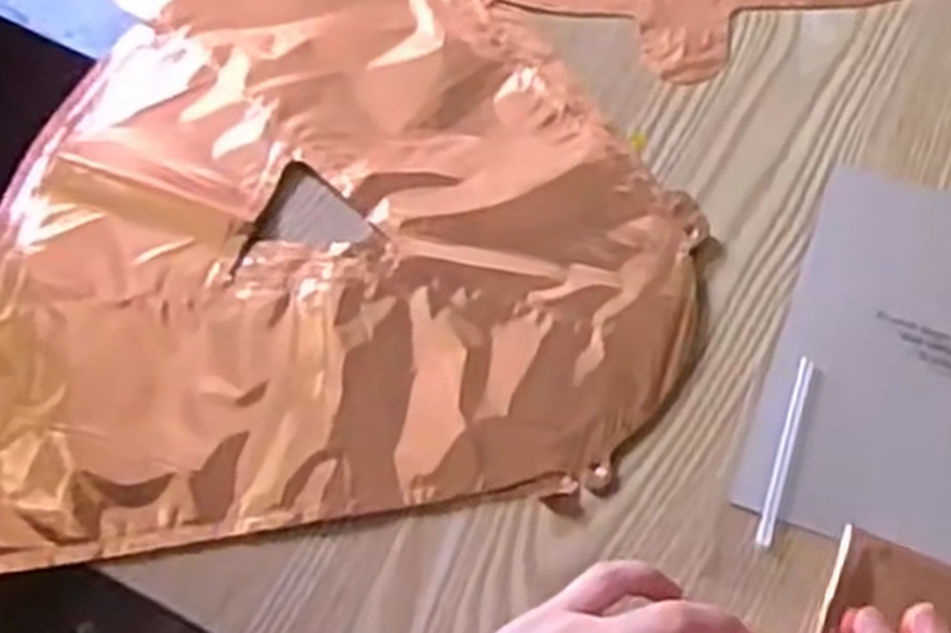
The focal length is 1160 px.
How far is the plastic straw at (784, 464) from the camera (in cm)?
46.5
